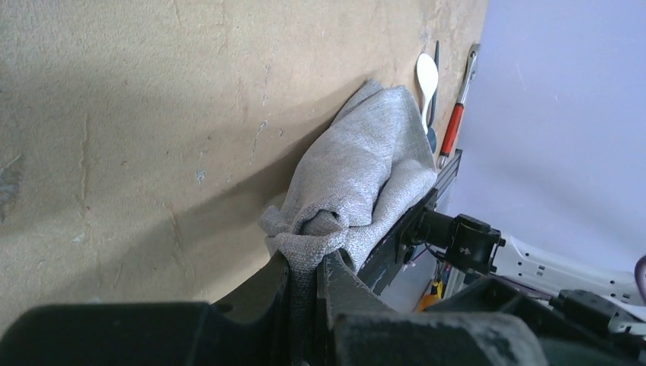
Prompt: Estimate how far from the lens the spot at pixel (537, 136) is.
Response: Approx. 28.0 inches

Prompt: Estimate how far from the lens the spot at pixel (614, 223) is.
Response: Approx. 27.2 inches

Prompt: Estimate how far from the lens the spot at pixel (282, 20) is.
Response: Approx. 8.1 inches

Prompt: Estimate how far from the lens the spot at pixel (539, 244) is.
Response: Approx. 31.5 inches

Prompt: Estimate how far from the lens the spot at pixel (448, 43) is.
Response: Approx. 19.8 inches

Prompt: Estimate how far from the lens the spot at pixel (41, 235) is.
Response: Approx. 5.1 inches

